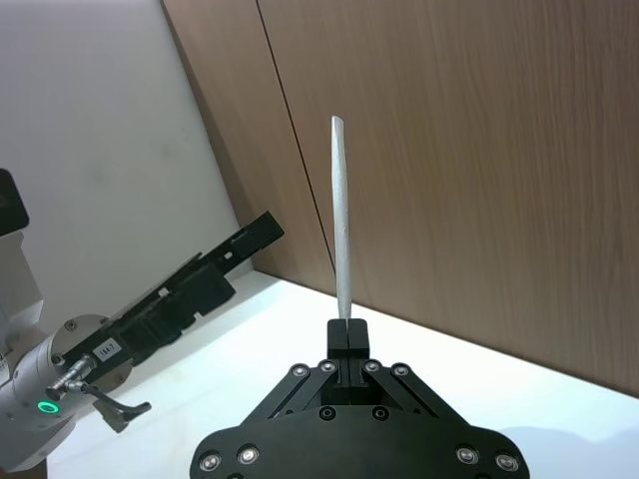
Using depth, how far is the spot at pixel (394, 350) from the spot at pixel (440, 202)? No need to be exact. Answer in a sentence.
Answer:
A string stretched from the spot at pixel (394, 350) to the spot at pixel (440, 202) would measure 9 inches.
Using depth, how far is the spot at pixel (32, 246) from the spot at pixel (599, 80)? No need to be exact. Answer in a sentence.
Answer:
A string stretched from the spot at pixel (32, 246) to the spot at pixel (599, 80) would measure 37 inches.
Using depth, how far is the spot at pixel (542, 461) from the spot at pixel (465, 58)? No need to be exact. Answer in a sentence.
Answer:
A string stretched from the spot at pixel (542, 461) to the spot at pixel (465, 58) would measure 15 inches.
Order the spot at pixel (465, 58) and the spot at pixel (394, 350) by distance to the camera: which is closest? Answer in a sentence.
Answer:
Comparing the spot at pixel (465, 58) with the spot at pixel (394, 350), the nearer to the camera is the spot at pixel (465, 58).
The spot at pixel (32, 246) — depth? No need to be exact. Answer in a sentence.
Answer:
The spot at pixel (32, 246) is at a depth of 30 inches.
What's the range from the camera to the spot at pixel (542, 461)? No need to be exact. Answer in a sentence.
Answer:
Relative to the camera, the spot at pixel (542, 461) sits at a depth of 14 inches.
